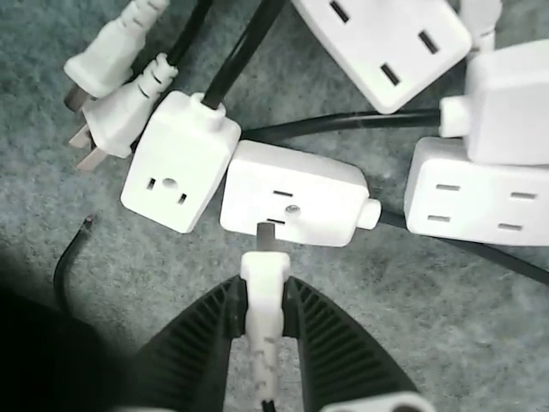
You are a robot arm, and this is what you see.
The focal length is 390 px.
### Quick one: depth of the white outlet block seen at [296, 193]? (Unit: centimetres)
approximately 14.0 cm

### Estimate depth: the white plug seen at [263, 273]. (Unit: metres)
approximately 0.122 m

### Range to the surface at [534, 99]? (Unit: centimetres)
approximately 10.5 cm

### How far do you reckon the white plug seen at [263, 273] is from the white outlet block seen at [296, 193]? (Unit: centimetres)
approximately 3.4 cm

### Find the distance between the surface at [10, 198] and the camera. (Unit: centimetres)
approximately 19.7 cm

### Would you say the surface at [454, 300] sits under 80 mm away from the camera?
no

